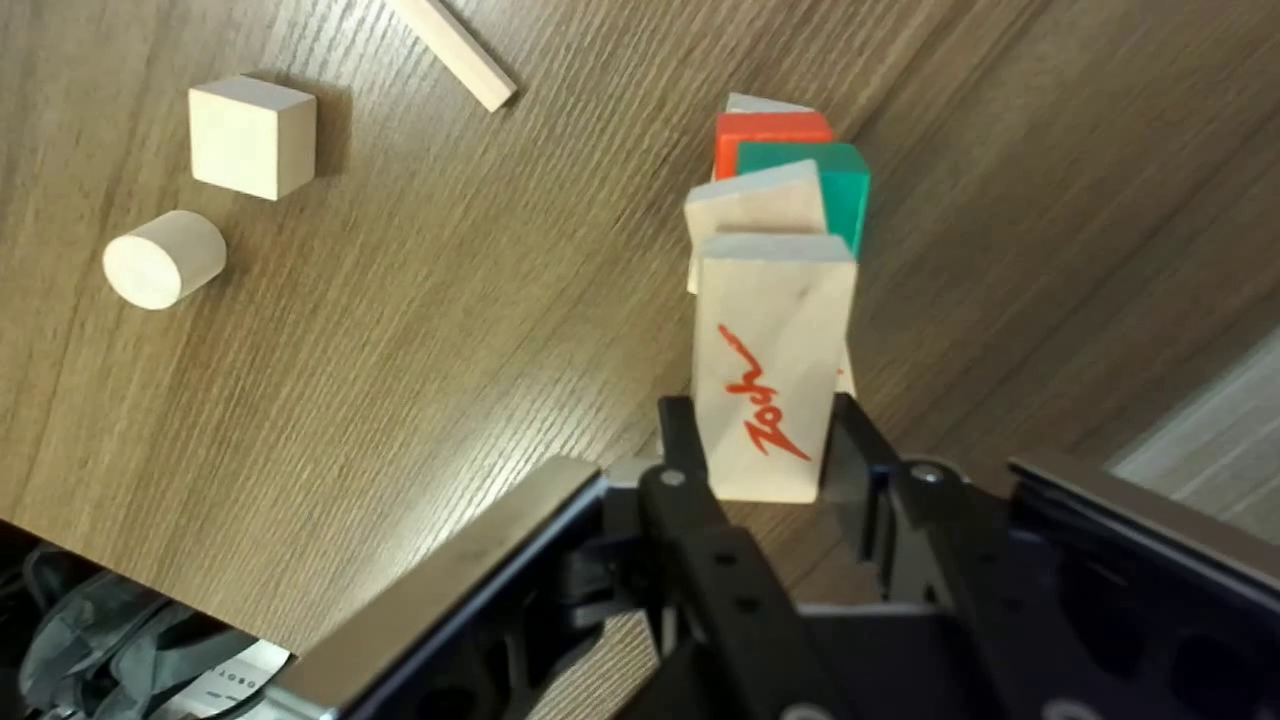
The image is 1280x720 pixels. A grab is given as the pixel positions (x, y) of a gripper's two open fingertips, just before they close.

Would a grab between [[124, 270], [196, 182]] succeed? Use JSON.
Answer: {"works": true}

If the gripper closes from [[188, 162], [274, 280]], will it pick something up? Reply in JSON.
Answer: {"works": false, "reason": "slips"}

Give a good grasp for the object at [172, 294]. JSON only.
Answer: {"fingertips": [[138, 192], [228, 304]]}

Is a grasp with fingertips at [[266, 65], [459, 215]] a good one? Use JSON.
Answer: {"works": false, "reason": "finger_hits_object"}

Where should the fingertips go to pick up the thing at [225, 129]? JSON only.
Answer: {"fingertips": [[168, 106], [374, 127]]}

